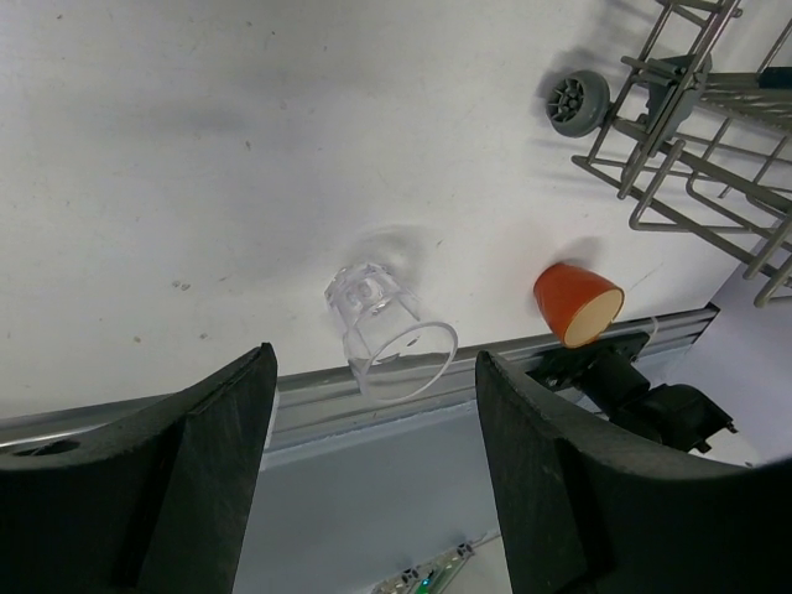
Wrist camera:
For a two-finger grasp, how wide is the small orange mug?
Answer: About 71 mm, judging by the image.
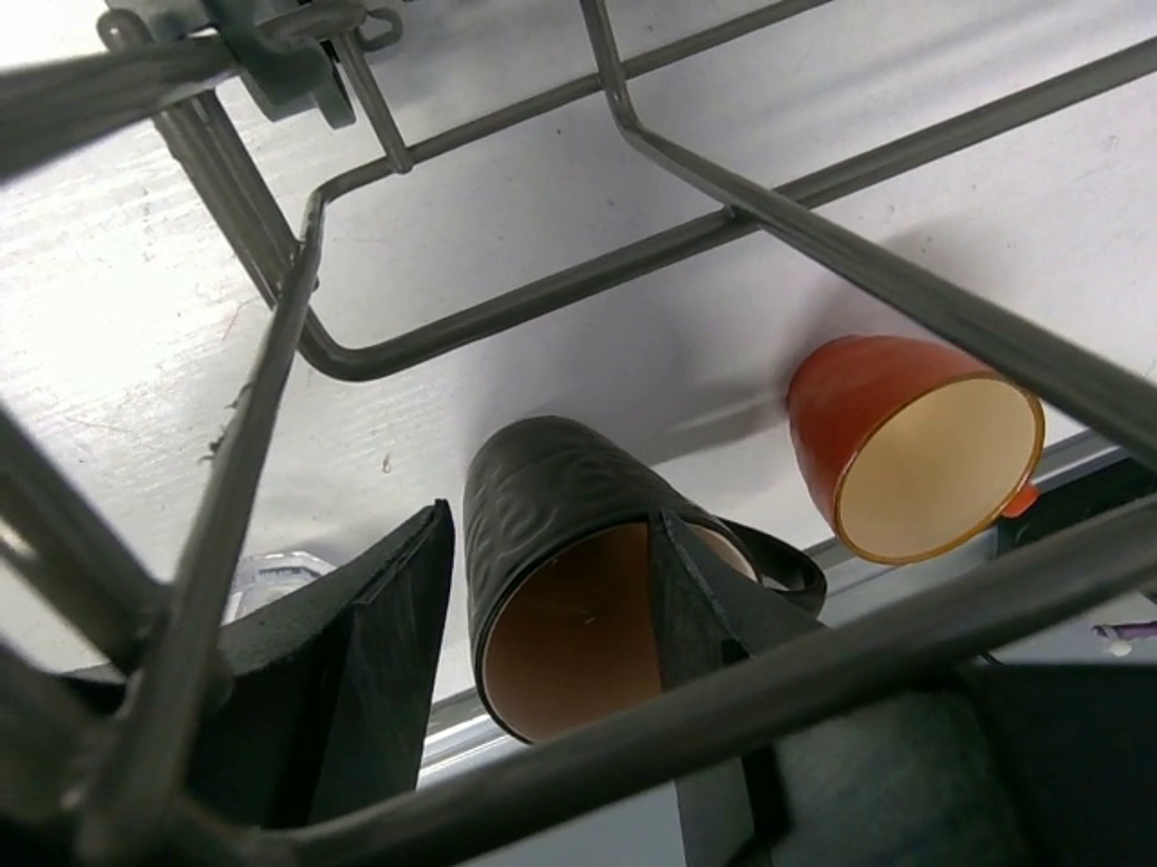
For a two-finger grasp, how wide is the orange mug?
Answer: About 66 mm, judging by the image.
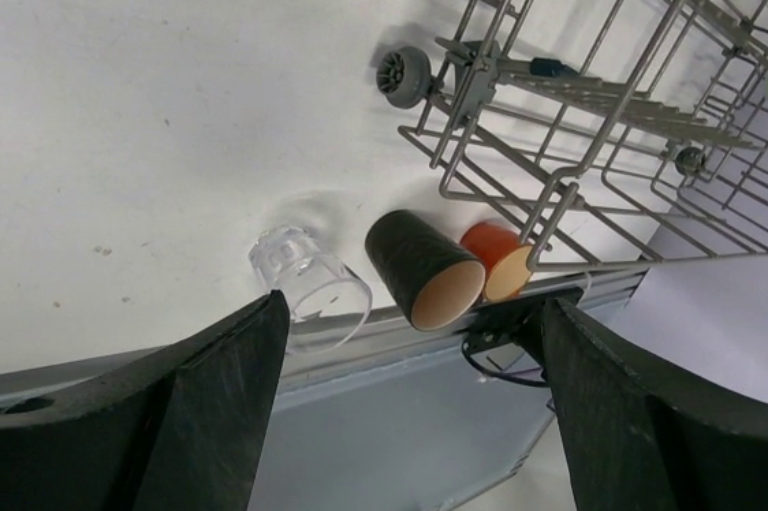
For a two-finger grasp, how wide is the cup near (432, 276)?
Answer: About 56 mm, judging by the image.
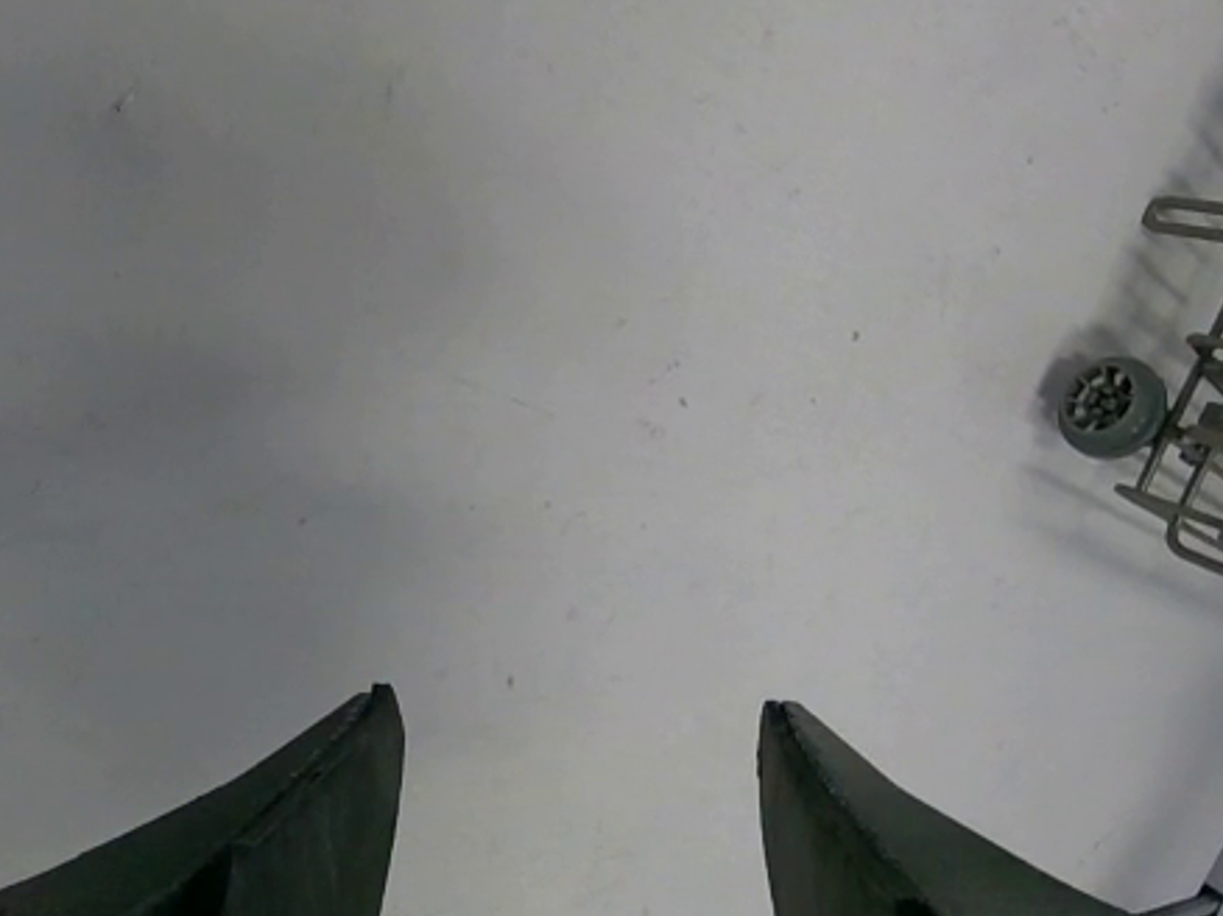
For a two-finger grasp, how wide is the small wheel near (1112, 406)?
Answer: About 34 mm, judging by the image.
